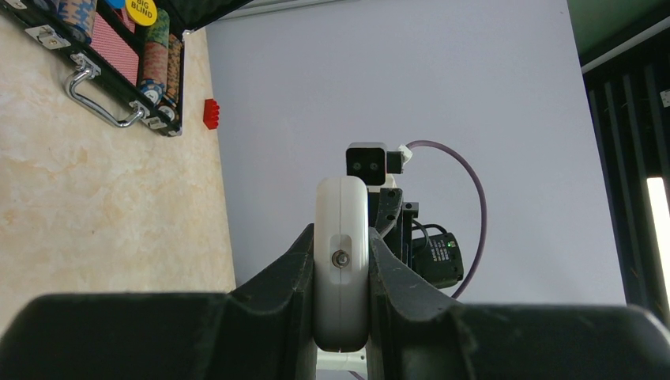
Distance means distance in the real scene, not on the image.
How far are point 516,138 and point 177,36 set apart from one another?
2.586 feet

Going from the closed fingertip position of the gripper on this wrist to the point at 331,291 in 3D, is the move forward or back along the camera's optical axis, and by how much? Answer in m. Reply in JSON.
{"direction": "back", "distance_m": 0.051}

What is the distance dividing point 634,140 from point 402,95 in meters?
2.056

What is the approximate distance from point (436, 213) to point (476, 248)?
0.129m

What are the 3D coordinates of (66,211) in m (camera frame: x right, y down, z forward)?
(-0.297, 0.023, 0.366)

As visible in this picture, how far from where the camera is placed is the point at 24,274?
1.022 ft

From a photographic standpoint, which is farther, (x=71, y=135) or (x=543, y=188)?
(x=543, y=188)

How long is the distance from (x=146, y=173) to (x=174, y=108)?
0.125 metres

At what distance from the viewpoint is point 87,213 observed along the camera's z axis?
394 millimetres

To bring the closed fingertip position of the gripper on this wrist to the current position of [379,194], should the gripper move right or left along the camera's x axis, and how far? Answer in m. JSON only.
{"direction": "right", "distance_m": 0.038}

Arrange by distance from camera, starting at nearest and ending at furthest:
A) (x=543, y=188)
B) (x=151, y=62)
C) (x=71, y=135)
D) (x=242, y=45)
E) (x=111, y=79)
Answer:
1. (x=71, y=135)
2. (x=111, y=79)
3. (x=151, y=62)
4. (x=543, y=188)
5. (x=242, y=45)

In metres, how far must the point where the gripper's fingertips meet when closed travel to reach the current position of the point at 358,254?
0.047

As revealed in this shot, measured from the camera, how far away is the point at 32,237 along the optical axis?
324 millimetres

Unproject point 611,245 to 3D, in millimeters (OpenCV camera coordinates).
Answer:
(669, 136, 835)

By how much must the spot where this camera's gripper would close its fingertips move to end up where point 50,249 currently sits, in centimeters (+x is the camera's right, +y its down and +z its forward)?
(-29.3, 4.1, 19.1)

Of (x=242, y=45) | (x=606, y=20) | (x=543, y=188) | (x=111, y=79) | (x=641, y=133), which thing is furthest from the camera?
(x=641, y=133)

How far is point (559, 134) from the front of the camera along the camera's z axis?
33.54 inches

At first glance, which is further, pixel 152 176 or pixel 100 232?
pixel 152 176

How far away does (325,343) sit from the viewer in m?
0.097

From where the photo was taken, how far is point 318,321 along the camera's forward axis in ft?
0.321

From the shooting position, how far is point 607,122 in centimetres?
224.1

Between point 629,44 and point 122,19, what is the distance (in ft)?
7.801

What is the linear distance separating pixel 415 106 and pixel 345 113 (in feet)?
0.592

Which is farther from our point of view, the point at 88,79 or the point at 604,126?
the point at 604,126

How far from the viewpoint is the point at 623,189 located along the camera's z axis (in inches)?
85.96

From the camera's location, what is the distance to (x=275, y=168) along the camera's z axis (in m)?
0.874

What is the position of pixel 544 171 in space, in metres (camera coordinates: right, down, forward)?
(0.512, -0.047, 0.850)
